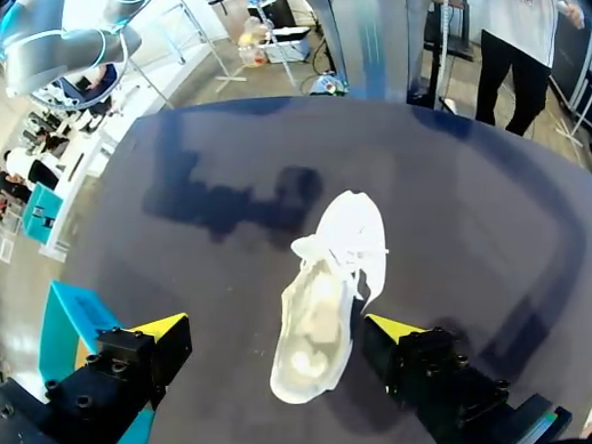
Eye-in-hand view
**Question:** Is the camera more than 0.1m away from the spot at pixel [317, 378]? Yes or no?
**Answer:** Yes.

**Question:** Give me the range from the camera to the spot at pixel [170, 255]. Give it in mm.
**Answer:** ~439mm.

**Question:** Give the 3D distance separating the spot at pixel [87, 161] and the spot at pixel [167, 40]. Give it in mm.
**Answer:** ~2312mm.

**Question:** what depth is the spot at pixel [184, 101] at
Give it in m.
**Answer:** ~2.157m.

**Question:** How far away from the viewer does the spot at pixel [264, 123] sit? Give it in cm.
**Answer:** ~51.3cm.

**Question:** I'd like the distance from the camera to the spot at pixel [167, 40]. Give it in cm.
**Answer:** ~207.4cm.

